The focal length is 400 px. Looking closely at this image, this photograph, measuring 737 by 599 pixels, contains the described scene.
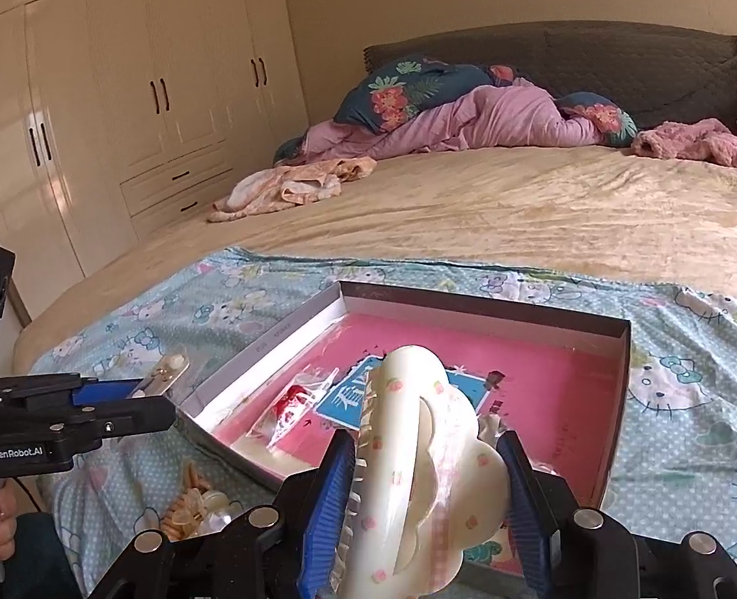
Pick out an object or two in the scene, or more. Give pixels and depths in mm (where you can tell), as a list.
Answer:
- open box [615, 410]
- cream hair clip [429, 475]: 95 mm

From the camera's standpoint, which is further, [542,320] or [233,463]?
[542,320]

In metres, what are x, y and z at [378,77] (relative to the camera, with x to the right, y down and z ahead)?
(0.010, -0.874, 1.396)

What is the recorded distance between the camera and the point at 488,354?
0.326 m

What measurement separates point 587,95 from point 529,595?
1612mm

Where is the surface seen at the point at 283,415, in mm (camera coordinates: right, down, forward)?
(-65, 85, 287)

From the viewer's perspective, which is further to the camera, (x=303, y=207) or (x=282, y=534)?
(x=303, y=207)

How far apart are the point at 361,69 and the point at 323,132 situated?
52.50 inches

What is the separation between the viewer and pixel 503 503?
0.297ft

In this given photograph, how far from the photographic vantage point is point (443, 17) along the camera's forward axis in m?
1.924

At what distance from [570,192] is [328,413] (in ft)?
2.248

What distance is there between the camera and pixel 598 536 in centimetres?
5.8

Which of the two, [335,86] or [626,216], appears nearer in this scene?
[626,216]

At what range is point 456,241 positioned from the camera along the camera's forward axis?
58.3 centimetres

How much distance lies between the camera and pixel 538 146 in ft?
4.266

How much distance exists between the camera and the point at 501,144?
1350 mm

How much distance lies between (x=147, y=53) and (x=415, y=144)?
177.5 cm

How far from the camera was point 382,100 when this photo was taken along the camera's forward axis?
136.4 centimetres
